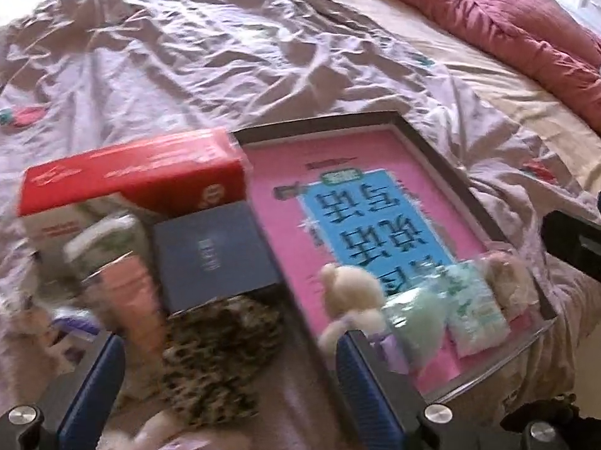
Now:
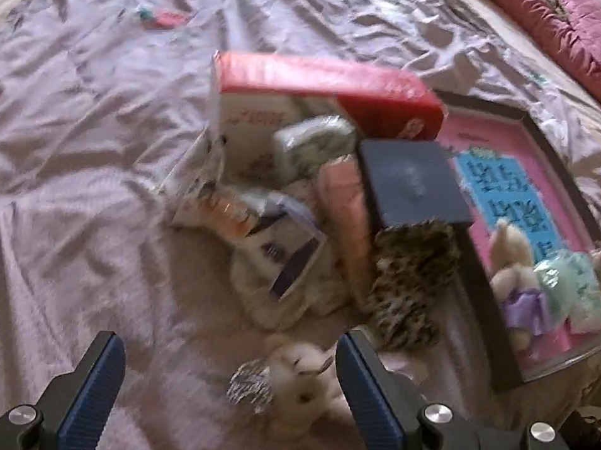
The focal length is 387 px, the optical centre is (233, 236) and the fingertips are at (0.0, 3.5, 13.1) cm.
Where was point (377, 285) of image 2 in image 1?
[165, 373]
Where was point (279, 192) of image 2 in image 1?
[77, 298]
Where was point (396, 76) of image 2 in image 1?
[192, 143]
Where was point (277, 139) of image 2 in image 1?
[66, 251]
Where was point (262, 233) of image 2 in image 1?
[63, 340]
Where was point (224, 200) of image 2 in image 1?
[36, 313]
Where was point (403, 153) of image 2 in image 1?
[202, 225]
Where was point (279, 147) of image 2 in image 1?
[66, 259]
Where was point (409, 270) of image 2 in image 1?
[201, 352]
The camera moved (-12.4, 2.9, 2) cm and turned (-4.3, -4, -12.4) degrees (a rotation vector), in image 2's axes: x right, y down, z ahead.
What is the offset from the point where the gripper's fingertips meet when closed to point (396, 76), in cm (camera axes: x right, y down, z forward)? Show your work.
Same point in image 1: (192, 143)
Lens distortion: too large to triangulate
Depth by eye ≈ 27.9 cm
Right of the camera ≈ 13.4 cm
Down from the camera ≈ -13.2 cm
Offset = (right, down, depth) - fingertips = (13.4, -13.2, 27.9) - (0.0, 3.5, 13.1) = (13.4, -16.7, 14.8) cm
Between the fingers? no
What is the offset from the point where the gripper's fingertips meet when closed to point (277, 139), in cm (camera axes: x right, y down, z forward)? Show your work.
Same point in image 1: (66, 251)
Lens distortion: too large to triangulate
Depth by eye ≈ 23.9 cm
Right of the camera ≈ 2.8 cm
Down from the camera ≈ -6.2 cm
Offset = (right, down, depth) - fingertips = (2.8, -6.2, 23.9) - (0.0, 3.5, 13.1) = (2.8, -9.7, 10.8) cm
Between the fingers? no
